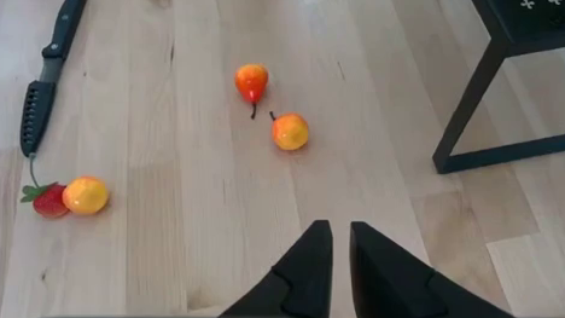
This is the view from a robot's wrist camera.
Which is nearest the camera out of the point at (39, 277) and the point at (471, 56)?
=> The point at (39, 277).
Which one's further back, the point at (360, 214) or the point at (307, 92)?
=> The point at (307, 92).
Determine the distance from the point at (360, 214) to the point at (307, 92). In centimeters, please.
=> 13 centimetres.
how far away is the point at (435, 48) from the camera in this shot
In centimeters, please.
=> 39 centimetres.
What's the z-distance of the point at (347, 63) from the camera? In centimeters, please.
=> 39 centimetres.
Depth estimate for the point at (280, 81), please. In centimeters, please.
=> 38 centimetres.
Tell me the distance between the point at (39, 277) and the point at (471, 56). In centimeters, please.
=> 43 centimetres.
